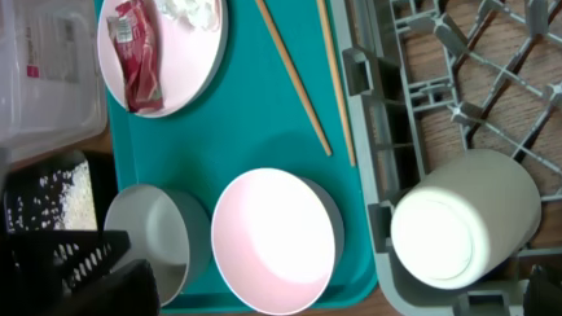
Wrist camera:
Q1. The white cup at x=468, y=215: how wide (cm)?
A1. Somewhere near 5.8 centimeters.

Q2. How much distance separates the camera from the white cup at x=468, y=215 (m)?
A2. Maybe 0.210 meters.

